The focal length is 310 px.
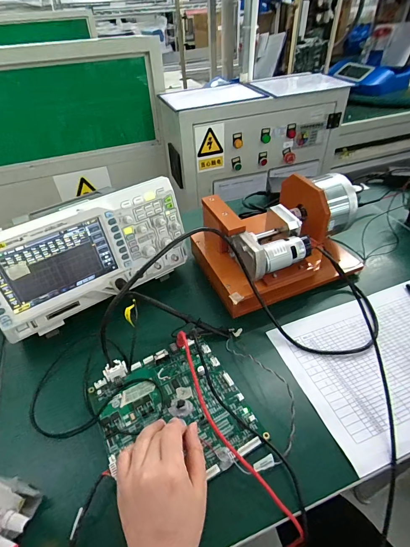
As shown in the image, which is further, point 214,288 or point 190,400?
point 214,288

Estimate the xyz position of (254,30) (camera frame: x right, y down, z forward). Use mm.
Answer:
(167, -820, 1045)

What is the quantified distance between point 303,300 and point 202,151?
732 mm

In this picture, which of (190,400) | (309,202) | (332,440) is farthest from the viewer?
(309,202)

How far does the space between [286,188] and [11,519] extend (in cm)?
61.1

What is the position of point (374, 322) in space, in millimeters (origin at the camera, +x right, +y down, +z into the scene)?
(269, 78, 490)

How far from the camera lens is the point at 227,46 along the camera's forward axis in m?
1.97

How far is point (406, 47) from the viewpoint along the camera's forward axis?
1883 mm

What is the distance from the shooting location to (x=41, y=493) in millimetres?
350

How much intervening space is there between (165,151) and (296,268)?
3.137 feet

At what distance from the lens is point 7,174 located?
117.2cm

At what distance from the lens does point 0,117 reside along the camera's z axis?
166.4 centimetres

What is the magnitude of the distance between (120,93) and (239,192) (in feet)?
5.20

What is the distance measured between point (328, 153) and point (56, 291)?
115.1cm

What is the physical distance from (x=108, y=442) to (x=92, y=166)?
3.758 feet

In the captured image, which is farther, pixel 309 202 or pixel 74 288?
pixel 309 202

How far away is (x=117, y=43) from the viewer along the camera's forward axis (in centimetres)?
109.3

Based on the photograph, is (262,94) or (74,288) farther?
(262,94)

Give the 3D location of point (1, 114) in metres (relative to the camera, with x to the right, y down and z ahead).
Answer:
(-1.093, -0.853, 1.663)

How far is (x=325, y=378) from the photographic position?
0.43m

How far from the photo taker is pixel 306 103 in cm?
106.3

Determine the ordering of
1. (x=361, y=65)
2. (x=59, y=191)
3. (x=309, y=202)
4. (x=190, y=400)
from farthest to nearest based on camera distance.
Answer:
1. (x=361, y=65)
2. (x=59, y=191)
3. (x=309, y=202)
4. (x=190, y=400)

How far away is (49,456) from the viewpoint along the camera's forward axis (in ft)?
1.23
